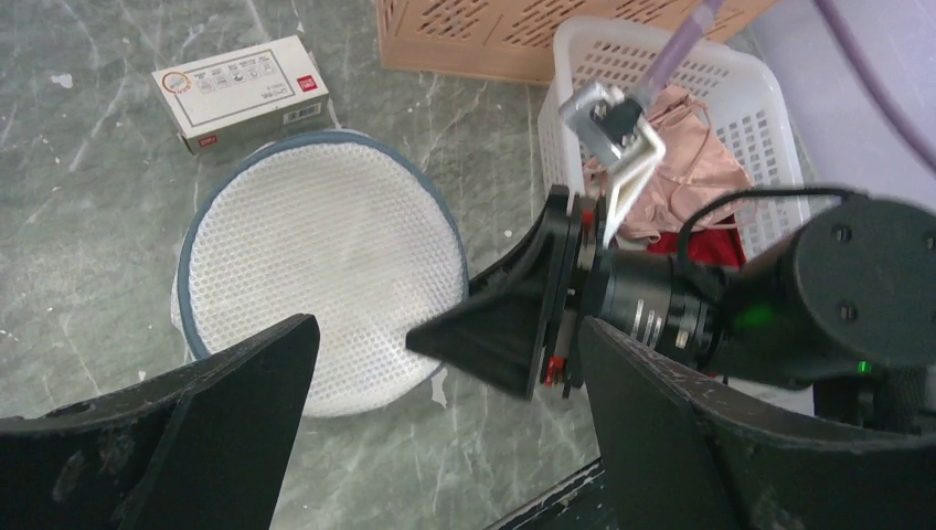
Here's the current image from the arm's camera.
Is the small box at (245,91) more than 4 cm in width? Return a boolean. True
